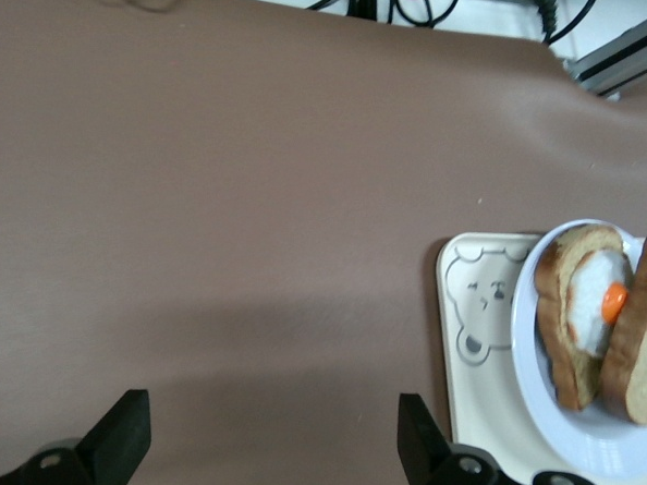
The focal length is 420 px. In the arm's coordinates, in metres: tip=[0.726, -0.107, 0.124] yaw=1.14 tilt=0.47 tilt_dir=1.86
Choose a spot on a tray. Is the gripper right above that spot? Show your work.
Tray: pixel (472, 306)
Going straight down, the gripper lands at: (219, 388)
Offset right in the picture ≈ 0.219 m
Offset up in the picture ≈ 0.059 m
Picture right, in the arm's axes = (cos(yaw), sin(yaw)) = (cos(1.14), sin(1.14)) = (0.418, 0.909)
Picture up, in the arm's axes = (-sin(yaw), cos(yaw)) = (-0.909, 0.418)
Move = offset right * picture right + offset up * picture up = 0.219 * (0.418, 0.909) + 0.059 * (-0.909, 0.418) = (0.038, 0.224) m
Goal = tip + move = (0.726, -0.107) + (0.038, 0.224) = (0.764, 0.117) m
Distance to move = sqrt(0.038^2 + 0.224^2) = 0.227 m
Lined up (within 0.02 m)? 0.227 >= 0.02, so no
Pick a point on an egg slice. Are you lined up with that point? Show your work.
Egg slice: pixel (570, 317)
Going straight down, the gripper lands at: (219, 388)
Offset right in the picture ≈ 0.279 m
Offset up in the picture ≈ 0.046 m
Picture right, in the arm's axes = (cos(yaw), sin(yaw)) = (cos(1.14), sin(1.14)) = (0.418, 0.909)
Picture up, in the arm's axes = (-sin(yaw), cos(yaw)) = (-0.909, 0.418)
Move = offset right * picture right + offset up * picture up = 0.279 * (0.418, 0.909) + 0.046 * (-0.909, 0.418) = (0.075, 0.273) m
Goal = tip + move = (0.726, -0.107) + (0.075, 0.273) = (0.801, 0.166) m
Distance to move = sqrt(0.075^2 + 0.273^2) = 0.283 m
Lined up (within 0.02 m)? 0.283 >= 0.02, so no
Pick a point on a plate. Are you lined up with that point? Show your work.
Plate: pixel (565, 436)
Going straight down, the gripper lands at: (219, 388)
Offset right in the picture ≈ 0.286 m
Offset up in the picture ≈ -0.051 m
Picture right, in the arm's axes = (cos(yaw), sin(yaw)) = (cos(1.14), sin(1.14)) = (0.418, 0.909)
Picture up, in the arm's axes = (-sin(yaw), cos(yaw)) = (-0.909, 0.418)
Move = offset right * picture right + offset up * picture up = 0.286 * (0.418, 0.909) + (-0.051) * (-0.909, 0.418) = (0.166, 0.239) m
Goal = tip + move = (0.726, -0.107) + (0.166, 0.239) = (0.892, 0.132) m
Distance to move = sqrt(0.166^2 + 0.239^2) = 0.291 m
Lined up (within 0.02 m)? 0.291 >= 0.02, so no
